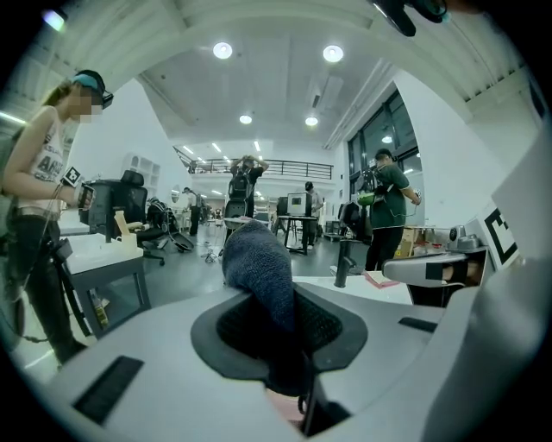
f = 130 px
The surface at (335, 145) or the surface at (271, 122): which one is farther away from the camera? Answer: The surface at (335, 145), by depth.
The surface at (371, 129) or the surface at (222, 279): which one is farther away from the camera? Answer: The surface at (371, 129), by depth.
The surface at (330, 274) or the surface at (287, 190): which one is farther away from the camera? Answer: The surface at (287, 190), by depth.
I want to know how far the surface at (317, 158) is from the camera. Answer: Maybe 19.2 feet.
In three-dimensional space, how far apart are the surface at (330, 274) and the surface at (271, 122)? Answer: Best guess: 18.8 feet.
